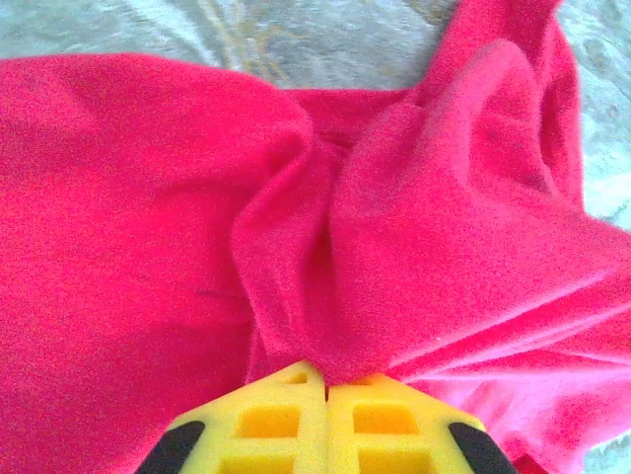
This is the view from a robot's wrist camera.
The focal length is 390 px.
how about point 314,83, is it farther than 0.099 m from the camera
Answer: yes
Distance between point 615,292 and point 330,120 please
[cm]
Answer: 15 cm
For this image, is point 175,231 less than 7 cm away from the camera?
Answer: no
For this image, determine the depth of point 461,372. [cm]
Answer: 10 cm
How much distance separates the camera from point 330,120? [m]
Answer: 0.20 m
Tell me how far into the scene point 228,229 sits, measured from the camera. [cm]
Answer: 15 cm
